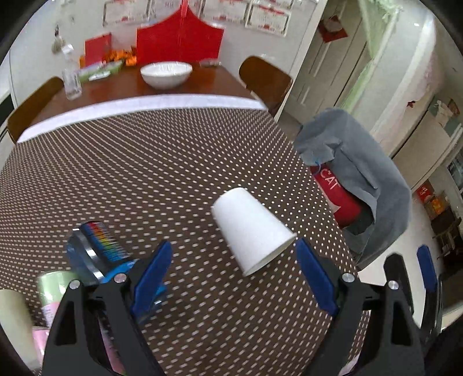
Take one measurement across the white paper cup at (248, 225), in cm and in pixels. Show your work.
Real size ≈ 5.3 cm
Opposite edges: (227, 242), (268, 210)
Apparent size = √((268 − 227)² + (242 − 210)²) = 52 px
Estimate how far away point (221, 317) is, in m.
0.164
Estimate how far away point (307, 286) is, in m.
0.204
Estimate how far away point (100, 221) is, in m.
0.191
